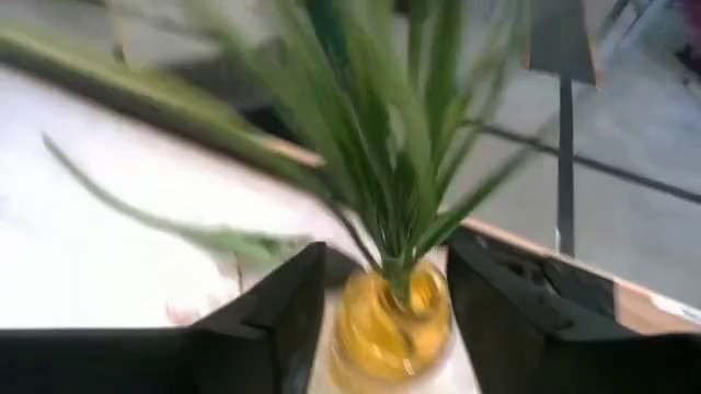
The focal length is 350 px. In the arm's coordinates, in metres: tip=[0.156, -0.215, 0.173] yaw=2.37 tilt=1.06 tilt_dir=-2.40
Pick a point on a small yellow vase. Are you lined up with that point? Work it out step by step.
Small yellow vase: at (389, 322)
Where the gripper would land, going straight down: (362, 337)
Gap right in the picture ≈ 0.011 m
Gap up in the picture ≈ 0.003 m
Picture right, in the arm's axes = (cos(yaw), sin(yaw)) = (cos(2.37), sin(2.37)) = (-0.717, 0.697)
Picture up, in the arm's axes = (-sin(yaw), cos(yaw)) = (-0.697, -0.717)
Move = gap right × picture right + gap up × picture up = 0.011 × (-0.717, 0.697) + 0.003 × (-0.697, -0.717) = (-0.010, 0.006) m
Goal = tip + move = (0.156, -0.215) + (-0.010, 0.006) = (0.146, -0.209) m
Distance to move = √((-0.010)² + 0.006²) = 0.012 m
Lined up (within 0.02 m)? 0.012 < 0.02, so yes
